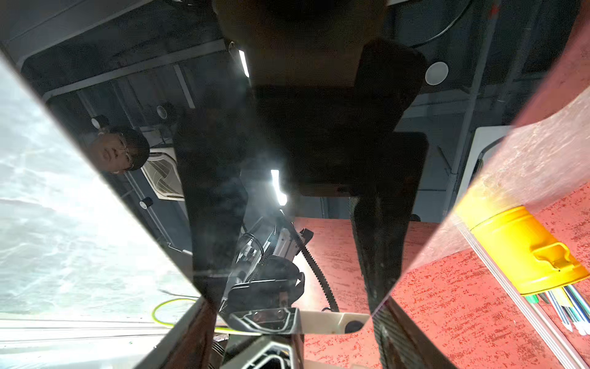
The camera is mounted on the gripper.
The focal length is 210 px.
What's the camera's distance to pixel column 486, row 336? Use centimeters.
Approximately 59.1 cm
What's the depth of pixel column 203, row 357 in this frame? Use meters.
Approximately 0.082 m
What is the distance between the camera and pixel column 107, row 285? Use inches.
Approximately 5.7 in
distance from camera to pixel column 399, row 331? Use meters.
Approximately 0.071 m
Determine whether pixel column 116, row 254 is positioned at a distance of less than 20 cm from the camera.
Yes
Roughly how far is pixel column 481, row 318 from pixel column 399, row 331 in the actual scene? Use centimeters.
Approximately 82.2 cm
